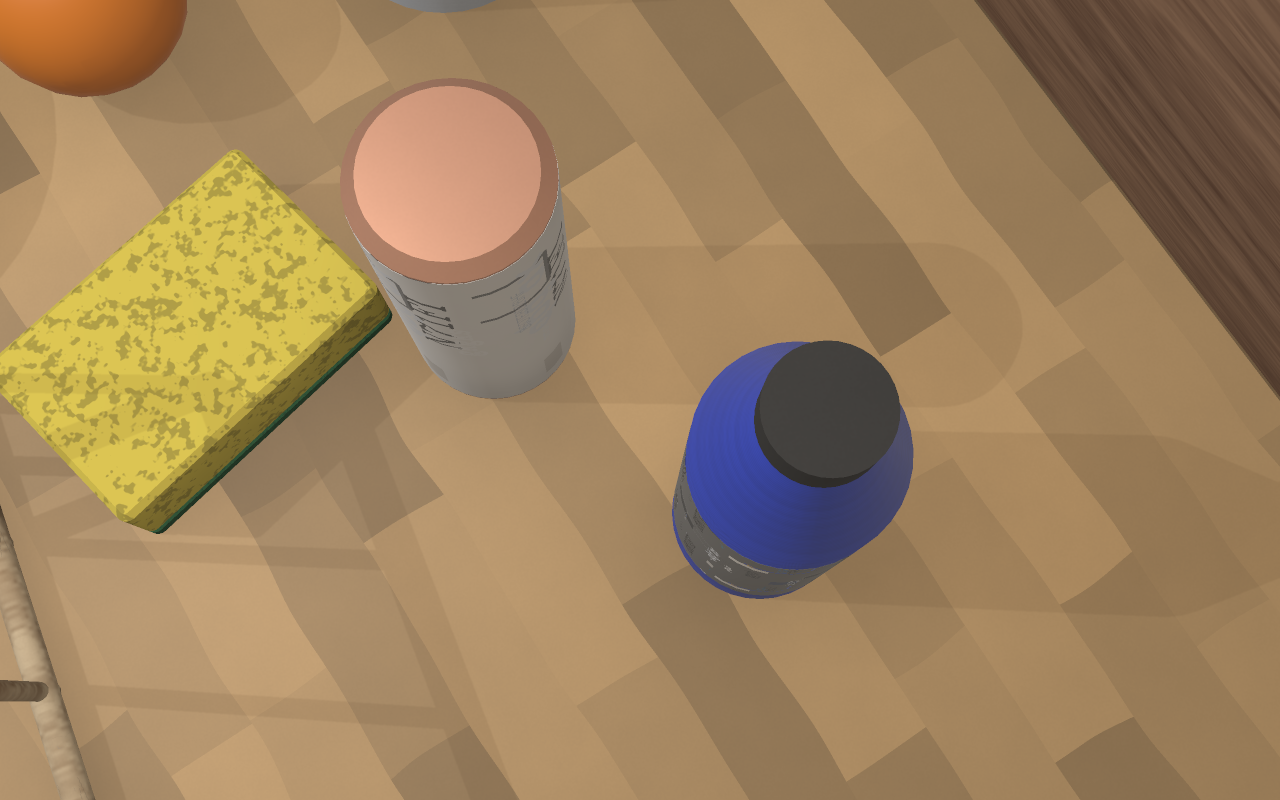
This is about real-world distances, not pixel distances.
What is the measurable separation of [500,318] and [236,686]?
6.28 inches

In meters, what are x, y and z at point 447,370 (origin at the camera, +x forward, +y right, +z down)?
(0.426, -0.059, -0.009)

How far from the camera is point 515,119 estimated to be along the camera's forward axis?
0.34m

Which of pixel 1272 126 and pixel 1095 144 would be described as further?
pixel 1095 144

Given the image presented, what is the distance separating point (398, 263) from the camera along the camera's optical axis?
33.0 cm

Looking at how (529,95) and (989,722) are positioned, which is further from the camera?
(529,95)

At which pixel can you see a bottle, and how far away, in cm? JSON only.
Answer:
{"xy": [790, 467], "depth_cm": 29.4}

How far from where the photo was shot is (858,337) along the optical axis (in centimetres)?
46.4

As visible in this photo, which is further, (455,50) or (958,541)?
(455,50)

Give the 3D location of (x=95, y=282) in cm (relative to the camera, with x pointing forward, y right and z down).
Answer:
(43.0, -16.9, -3.7)

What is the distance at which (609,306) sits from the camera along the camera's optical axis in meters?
0.47

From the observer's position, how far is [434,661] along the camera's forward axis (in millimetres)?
439

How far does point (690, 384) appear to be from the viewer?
459 millimetres

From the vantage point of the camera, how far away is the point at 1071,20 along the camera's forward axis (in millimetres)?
509

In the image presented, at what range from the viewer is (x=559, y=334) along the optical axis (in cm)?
42.4

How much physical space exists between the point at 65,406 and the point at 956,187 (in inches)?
11.75

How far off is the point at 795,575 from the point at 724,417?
0.06 m

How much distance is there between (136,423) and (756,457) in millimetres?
209
